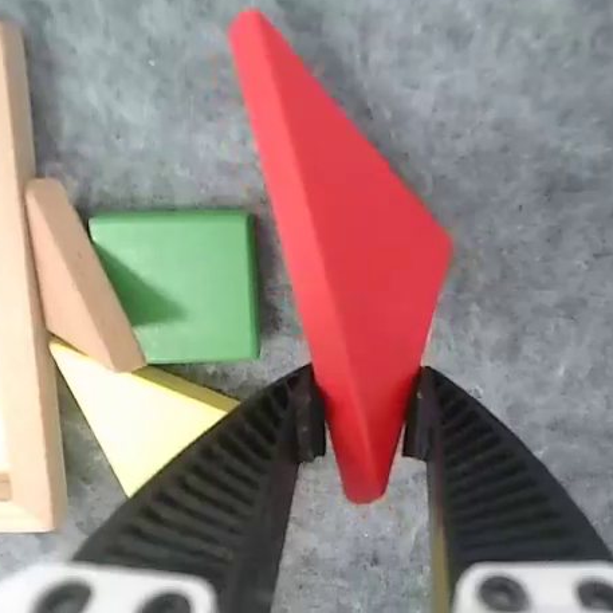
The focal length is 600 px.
Q1. To bring the tan triangle to the middle of the view, should the viewport pan left or right?
A1. left

Q2. If the green square were pushed directly toward the centre of the photo, which way would it move in the image, left or right?
A2. right

Q3. Would a rightward swipe starting at the green square, as seen by the camera, head toward the tan triangle?
A3. no

